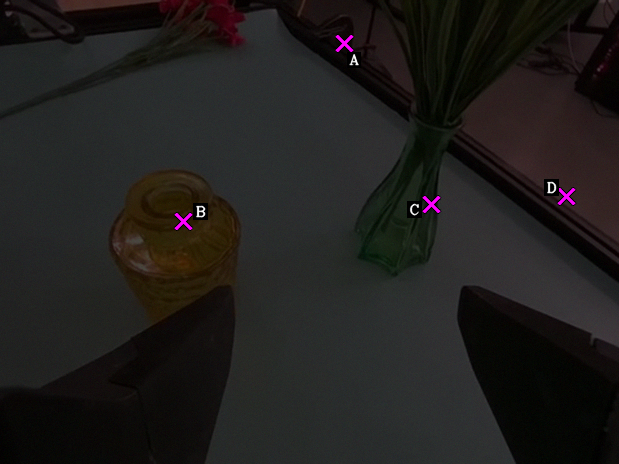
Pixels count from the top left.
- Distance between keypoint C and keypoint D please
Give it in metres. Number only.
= 1.923
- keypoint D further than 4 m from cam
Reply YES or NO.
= NO.
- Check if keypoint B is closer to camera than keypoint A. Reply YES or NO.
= YES.
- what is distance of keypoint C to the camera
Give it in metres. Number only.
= 0.297
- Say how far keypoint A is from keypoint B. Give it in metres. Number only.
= 0.492
